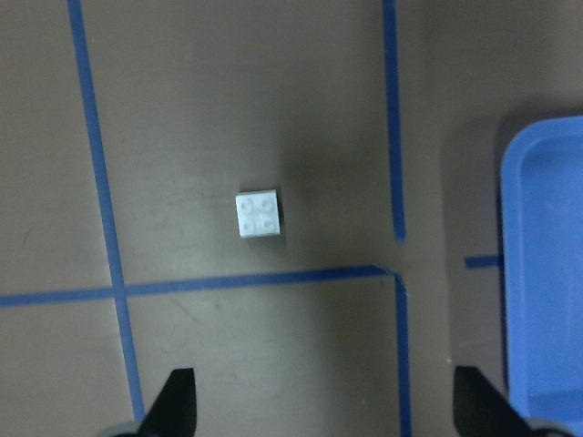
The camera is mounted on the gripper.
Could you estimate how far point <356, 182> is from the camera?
Around 33.9 cm
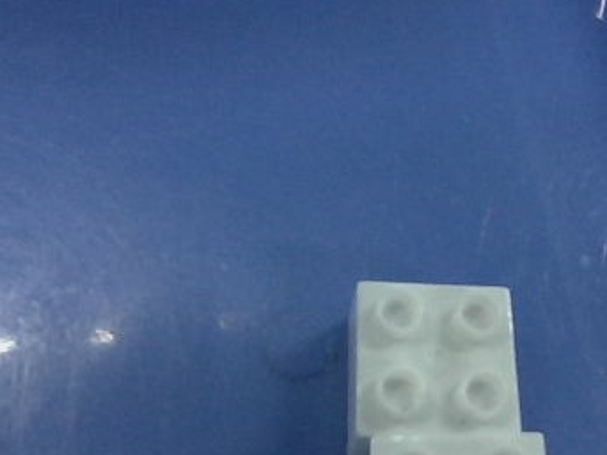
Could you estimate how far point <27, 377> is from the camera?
Around 17.6 cm
